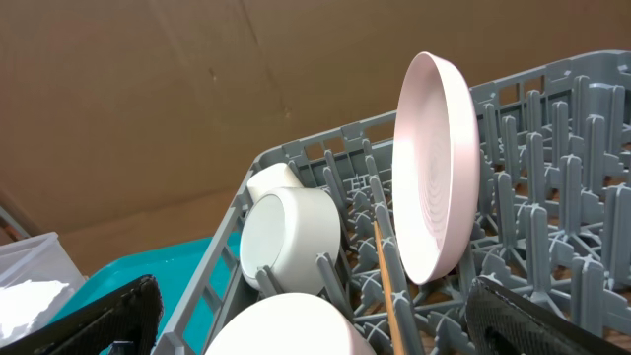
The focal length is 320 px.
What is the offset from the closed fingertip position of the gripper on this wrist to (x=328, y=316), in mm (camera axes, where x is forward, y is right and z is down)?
(99, 10, 50)

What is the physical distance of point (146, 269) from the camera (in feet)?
1.664

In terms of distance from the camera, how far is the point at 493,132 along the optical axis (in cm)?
43.1

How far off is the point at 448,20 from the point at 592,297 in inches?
17.63

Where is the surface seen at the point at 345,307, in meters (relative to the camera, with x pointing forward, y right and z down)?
(0.273, 0.028, 0.112)

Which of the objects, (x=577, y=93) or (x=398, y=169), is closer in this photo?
(x=398, y=169)

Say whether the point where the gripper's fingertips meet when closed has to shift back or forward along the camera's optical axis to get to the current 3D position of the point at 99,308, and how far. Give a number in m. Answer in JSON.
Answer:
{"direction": "back", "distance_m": 0.024}

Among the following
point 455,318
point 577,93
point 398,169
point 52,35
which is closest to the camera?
point 455,318

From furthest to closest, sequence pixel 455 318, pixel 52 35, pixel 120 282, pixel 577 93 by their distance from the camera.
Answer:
1. pixel 52 35
2. pixel 120 282
3. pixel 577 93
4. pixel 455 318

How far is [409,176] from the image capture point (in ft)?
1.099

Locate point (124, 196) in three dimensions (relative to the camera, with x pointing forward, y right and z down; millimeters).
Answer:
(757, -448, 49)

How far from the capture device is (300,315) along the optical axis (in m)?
0.203

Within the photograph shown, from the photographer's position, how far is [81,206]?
2.592ft

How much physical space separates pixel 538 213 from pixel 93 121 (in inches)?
30.80

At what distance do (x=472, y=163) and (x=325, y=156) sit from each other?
299 millimetres

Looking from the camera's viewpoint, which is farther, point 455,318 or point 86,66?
point 86,66

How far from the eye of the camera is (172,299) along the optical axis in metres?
0.417

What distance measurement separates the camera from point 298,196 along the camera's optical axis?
0.982ft

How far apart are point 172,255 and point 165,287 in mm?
73

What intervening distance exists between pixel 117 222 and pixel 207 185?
25.1cm

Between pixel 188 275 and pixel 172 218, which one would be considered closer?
pixel 188 275

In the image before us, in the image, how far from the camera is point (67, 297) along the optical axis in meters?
0.502

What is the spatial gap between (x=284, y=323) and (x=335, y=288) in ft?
0.238

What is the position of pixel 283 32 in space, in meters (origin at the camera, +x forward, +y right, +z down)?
(0.543, -0.050, -0.245)

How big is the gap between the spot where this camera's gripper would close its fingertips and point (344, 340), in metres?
0.098

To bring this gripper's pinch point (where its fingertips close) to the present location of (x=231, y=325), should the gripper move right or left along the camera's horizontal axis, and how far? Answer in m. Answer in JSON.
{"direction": "left", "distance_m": 0.055}

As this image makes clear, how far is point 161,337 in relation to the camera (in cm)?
22.3
